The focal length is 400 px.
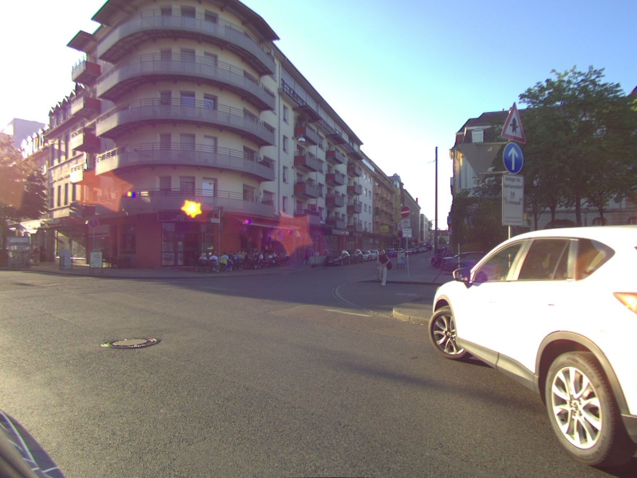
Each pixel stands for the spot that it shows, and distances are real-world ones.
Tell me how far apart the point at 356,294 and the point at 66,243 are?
127 feet

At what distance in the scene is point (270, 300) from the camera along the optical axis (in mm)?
12369

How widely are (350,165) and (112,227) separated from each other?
35289 millimetres

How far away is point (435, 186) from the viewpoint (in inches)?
1449

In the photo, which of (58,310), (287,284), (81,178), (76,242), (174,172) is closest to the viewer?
(58,310)

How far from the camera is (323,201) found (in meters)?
48.1

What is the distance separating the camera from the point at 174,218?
85.5ft

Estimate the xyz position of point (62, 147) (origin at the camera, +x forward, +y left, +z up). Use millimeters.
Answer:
(40694, 25564, 8942)

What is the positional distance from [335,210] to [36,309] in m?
44.8

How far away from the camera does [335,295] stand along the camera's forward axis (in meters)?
14.6

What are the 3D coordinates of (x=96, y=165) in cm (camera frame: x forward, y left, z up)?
(2980, 1628, 527)

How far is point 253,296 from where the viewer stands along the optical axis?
13090mm

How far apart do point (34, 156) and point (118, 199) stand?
23643 mm

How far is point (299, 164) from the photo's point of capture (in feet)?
129

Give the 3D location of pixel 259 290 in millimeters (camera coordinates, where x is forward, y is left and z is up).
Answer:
(15233, 2244, -1891)

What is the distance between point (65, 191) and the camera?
40.0 metres

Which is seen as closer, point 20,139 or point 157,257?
point 157,257

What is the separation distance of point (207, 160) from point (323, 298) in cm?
1639

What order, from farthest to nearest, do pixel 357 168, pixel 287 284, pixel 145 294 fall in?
pixel 357 168, pixel 287 284, pixel 145 294

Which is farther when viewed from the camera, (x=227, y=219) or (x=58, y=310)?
(x=227, y=219)

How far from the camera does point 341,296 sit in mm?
13699

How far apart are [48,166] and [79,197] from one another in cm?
1052

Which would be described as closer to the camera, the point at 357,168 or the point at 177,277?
the point at 177,277
